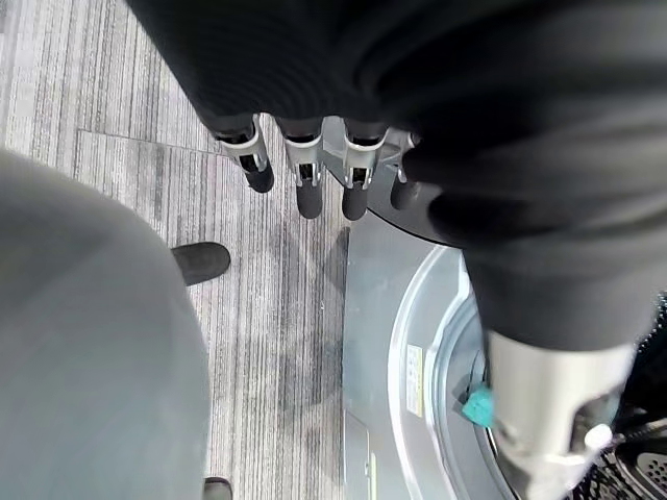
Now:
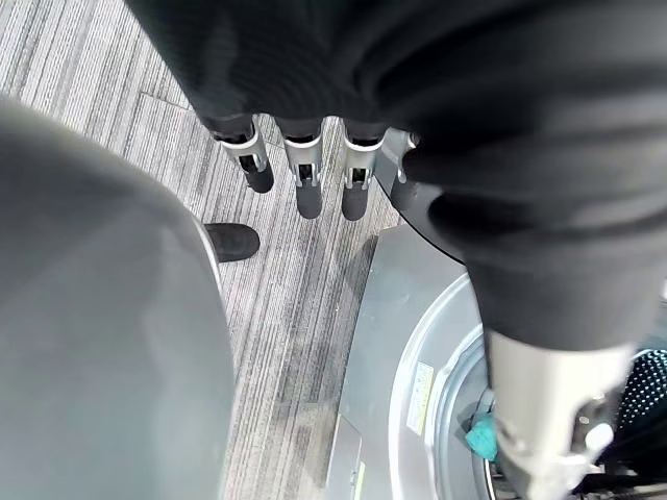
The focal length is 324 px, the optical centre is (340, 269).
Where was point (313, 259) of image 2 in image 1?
[288, 263]
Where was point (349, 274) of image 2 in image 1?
[328, 270]
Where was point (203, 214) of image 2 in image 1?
[167, 239]
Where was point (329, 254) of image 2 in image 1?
[304, 254]
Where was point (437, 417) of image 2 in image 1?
[433, 395]
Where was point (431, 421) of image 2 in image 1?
[429, 400]
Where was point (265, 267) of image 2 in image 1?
[241, 279]
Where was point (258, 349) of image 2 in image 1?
[251, 362]
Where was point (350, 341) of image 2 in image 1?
[342, 336]
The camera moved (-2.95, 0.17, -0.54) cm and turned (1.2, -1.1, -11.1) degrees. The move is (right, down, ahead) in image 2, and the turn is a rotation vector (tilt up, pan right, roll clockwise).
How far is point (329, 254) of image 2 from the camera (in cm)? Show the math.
Match in image 1: (304, 254)
Lens distortion: small
With the camera's turn undone = (304, 254) rotated by (-1.2, 1.1, 11.1) degrees = (313, 255)
Shift in x = 313 - 329 = -16 px
Pixels from centre = 313 - 340 = -27 px
Depth = (focal length * move right - pixels from centre * move ahead) / shift = (324 * (-2.95) - (-27) * (-0.54)) / (-16) = (-955.8 - 14.58) / (-16) = -970.38 / (-16) = 60.6 cm
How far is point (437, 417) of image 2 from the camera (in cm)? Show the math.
Match in image 1: (433, 395)
Lens distortion: small
With the camera's turn undone = (433, 395) rotated by (-1.2, 1.1, 11.1) degrees = (414, 420)
Shift in x = 414 - 437 = -23 px
Pixels from centre = 414 - 340 = 74 px
Depth = (focal length * move right - pixels from centre * move ahead) / shift = (324 * (-2.95) - 74 * (-0.54)) / (-23) = (-955.8 - (-39.96)) / (-23) = -915.84 / (-23) = 39.8 cm
